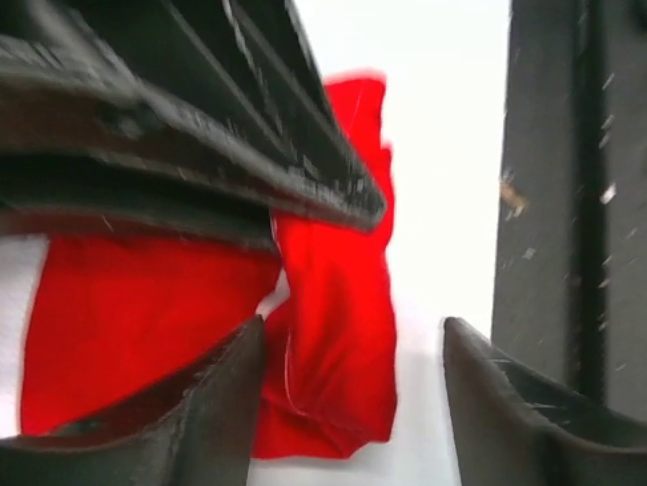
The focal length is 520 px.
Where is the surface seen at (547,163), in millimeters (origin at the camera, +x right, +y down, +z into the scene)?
(82, -29, 187)

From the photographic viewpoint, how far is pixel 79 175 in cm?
11.3

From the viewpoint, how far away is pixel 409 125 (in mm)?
195

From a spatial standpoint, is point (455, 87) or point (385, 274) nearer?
point (385, 274)

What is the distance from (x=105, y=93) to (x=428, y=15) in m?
0.162

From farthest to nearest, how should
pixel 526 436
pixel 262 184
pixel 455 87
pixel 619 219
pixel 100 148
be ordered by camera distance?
pixel 455 87
pixel 619 219
pixel 262 184
pixel 100 148
pixel 526 436

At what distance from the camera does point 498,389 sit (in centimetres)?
9.0

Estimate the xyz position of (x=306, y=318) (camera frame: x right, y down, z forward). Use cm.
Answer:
(-0.4, 1.9, 12.7)

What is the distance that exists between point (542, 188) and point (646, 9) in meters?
0.077

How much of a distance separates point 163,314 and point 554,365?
133mm

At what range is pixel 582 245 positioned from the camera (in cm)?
17.6

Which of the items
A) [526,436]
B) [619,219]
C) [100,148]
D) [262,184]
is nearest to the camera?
[526,436]

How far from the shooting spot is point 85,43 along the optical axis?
8.0 cm

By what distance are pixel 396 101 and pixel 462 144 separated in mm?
31

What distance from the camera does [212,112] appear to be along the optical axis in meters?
0.111

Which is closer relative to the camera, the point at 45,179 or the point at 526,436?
the point at 526,436

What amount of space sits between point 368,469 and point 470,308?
62 mm

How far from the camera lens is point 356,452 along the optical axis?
0.164 m

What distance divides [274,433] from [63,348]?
0.266ft

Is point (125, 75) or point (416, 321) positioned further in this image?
point (416, 321)

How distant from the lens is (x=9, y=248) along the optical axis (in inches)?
8.07

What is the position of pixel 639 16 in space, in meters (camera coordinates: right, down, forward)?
(0.119, -0.085, 0.190)

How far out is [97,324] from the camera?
0.183m
